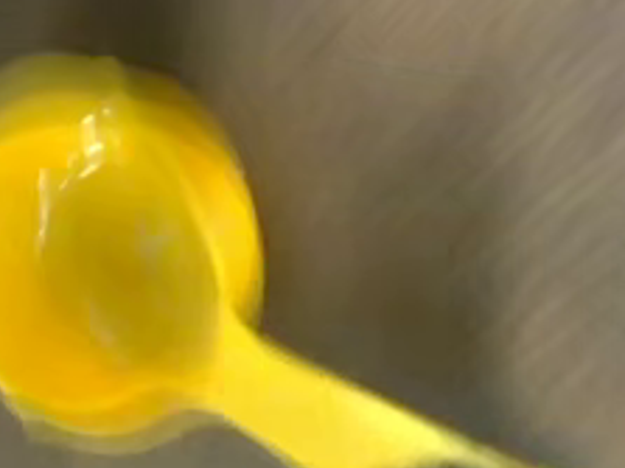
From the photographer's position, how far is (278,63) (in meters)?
0.181

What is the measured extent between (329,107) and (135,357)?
0.066 metres

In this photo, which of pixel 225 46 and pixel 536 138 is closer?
pixel 536 138

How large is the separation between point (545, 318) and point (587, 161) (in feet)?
0.098

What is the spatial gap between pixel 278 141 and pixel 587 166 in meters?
0.060

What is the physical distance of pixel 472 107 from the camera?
0.167 m

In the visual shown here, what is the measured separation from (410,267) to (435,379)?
23mm

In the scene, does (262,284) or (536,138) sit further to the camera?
(262,284)

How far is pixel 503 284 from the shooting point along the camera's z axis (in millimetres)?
171

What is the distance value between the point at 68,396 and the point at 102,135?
2.13 inches

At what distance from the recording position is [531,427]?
0.174m

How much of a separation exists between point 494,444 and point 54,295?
9.4 cm

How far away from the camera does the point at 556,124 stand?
0.532 feet

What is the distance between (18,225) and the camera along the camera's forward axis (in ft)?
0.609

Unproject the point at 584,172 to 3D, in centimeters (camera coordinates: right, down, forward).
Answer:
(4.7, -1.1, 16.2)

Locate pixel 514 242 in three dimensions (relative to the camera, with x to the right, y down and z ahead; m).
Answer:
(0.037, 0.001, 0.169)

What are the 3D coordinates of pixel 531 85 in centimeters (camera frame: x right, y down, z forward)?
(3.9, -2.6, 16.3)

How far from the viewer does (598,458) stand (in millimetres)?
171

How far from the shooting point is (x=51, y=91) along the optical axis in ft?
0.670

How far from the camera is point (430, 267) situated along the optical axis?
17.6cm
